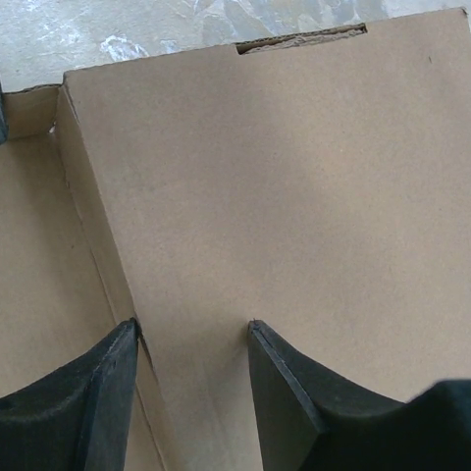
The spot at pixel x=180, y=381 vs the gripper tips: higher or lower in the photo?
In the photo, the spot at pixel x=180, y=381 appears lower than the gripper tips.
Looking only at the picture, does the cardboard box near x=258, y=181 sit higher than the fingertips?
Yes.
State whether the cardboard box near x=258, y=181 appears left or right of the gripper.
Going by the photo, right.
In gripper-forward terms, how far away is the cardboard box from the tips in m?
Approx. 0.036 meters.
